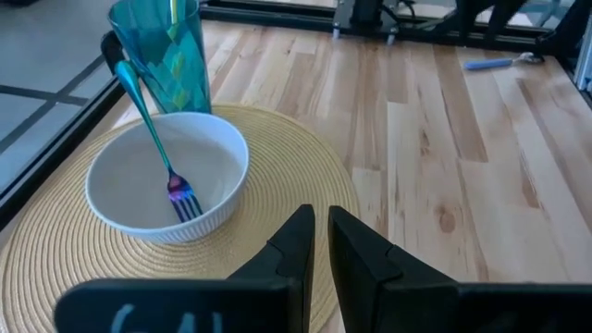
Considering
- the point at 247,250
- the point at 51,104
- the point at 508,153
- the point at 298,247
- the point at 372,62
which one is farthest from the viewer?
the point at 51,104

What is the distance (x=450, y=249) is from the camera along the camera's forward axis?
31.4 centimetres

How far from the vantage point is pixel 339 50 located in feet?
1.849

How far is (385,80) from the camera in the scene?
1.657 feet

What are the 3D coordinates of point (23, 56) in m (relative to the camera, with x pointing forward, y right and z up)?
(2.084, -1.928, 0.793)

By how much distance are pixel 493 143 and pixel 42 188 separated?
22.94 inches

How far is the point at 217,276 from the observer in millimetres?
291

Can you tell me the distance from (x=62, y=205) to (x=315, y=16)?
556 millimetres

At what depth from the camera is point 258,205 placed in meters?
0.343

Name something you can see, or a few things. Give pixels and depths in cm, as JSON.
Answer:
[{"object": "teal-handled fork", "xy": [173, 176], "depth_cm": 32.7}]

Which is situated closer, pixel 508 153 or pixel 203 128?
pixel 203 128

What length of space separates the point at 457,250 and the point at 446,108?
0.789ft

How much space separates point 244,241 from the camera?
12.38 inches

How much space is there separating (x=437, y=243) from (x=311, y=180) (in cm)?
15.6

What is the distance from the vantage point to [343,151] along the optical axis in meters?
0.400

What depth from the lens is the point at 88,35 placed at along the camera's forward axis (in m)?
2.300

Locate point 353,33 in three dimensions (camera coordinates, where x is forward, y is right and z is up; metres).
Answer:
(0.589, 0.110, 0.268)

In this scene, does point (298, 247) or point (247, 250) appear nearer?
point (298, 247)
